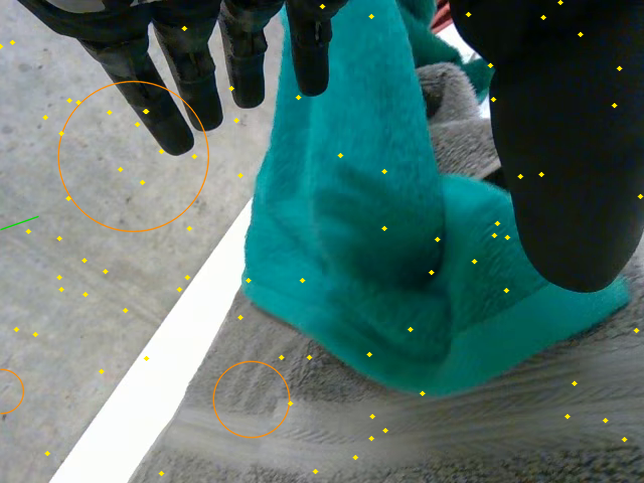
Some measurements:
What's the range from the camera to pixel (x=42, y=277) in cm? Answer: ~57 centimeters.
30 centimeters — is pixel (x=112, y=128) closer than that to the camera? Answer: Nope.
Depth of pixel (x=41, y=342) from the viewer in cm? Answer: ~56 centimeters.
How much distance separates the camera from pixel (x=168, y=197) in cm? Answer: ~70 centimeters.
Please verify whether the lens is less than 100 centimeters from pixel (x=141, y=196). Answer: Yep.
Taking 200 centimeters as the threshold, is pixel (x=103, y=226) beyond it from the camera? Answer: Nope.
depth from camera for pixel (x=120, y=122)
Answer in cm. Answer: ~67 centimeters.
